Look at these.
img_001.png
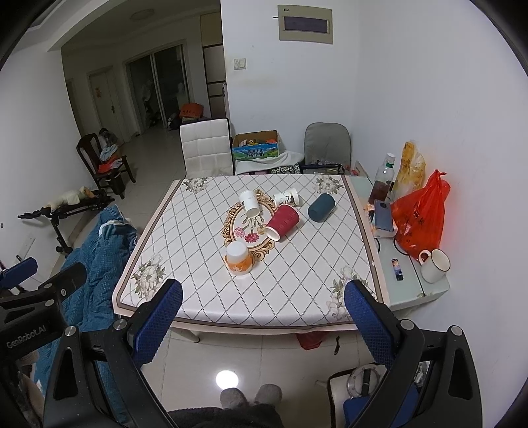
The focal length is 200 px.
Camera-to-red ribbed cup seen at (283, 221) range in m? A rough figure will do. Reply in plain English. The red ribbed cup seen at (283, 221) sits 0.68 metres from the camera.
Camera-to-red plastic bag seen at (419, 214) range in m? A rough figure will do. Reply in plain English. From the viewpoint of this photo, the red plastic bag seen at (419, 214) is 0.56 metres away.
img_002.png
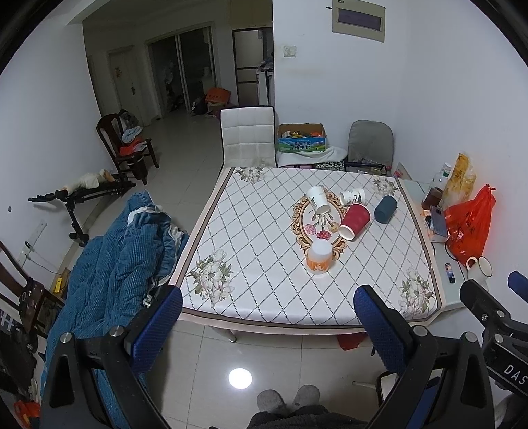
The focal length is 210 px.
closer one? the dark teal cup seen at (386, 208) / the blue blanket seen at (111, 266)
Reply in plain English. Of the two, the dark teal cup seen at (386, 208) and the blue blanket seen at (111, 266), the one nearest the camera is the dark teal cup.
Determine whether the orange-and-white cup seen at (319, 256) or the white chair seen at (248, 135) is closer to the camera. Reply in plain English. Of the orange-and-white cup seen at (319, 256) and the white chair seen at (248, 135), the camera is closer to the orange-and-white cup.
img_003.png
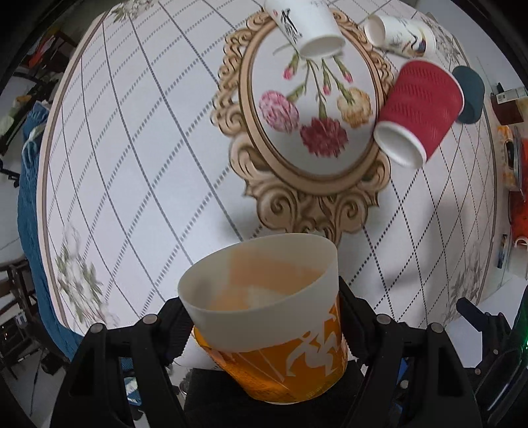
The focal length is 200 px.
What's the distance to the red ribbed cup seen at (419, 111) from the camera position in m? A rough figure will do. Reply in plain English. The red ribbed cup seen at (419, 111) sits 0.15 metres from the camera.
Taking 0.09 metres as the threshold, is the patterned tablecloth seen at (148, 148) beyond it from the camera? yes
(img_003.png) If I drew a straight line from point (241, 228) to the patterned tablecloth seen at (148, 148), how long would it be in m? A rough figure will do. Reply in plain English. The direct distance between point (241, 228) and the patterned tablecloth seen at (148, 148) works out to 0.15 metres.
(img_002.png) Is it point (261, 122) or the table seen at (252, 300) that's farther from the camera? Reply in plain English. Looking at point (261, 122) and the table seen at (252, 300), the one further back is point (261, 122).
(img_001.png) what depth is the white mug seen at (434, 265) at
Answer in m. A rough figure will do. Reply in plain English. The camera sees the white mug seen at (434, 265) at a depth of 0.49 metres.
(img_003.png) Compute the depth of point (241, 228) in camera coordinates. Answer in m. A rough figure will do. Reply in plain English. Point (241, 228) is at a depth of 0.22 metres.
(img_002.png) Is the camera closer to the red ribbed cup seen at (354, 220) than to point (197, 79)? yes
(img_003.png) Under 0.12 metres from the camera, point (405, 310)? no
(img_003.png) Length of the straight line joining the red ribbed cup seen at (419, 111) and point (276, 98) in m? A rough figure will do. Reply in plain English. The distance separating the red ribbed cup seen at (419, 111) and point (276, 98) is roughly 0.17 metres.
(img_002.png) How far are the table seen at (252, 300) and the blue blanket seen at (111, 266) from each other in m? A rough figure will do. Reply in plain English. The straight-line distance between the table seen at (252, 300) and the blue blanket seen at (111, 266) is 0.97 metres.
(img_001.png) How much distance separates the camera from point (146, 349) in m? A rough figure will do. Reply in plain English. The camera's distance to point (146, 349) comes out to 0.07 metres.
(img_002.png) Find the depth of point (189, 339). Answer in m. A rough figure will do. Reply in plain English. Seen from the camera, point (189, 339) lies at a depth of 1.07 metres.
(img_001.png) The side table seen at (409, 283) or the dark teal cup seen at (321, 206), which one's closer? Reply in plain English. Depth-wise, of the dark teal cup seen at (321, 206) and the side table seen at (409, 283), the nearer is the side table.
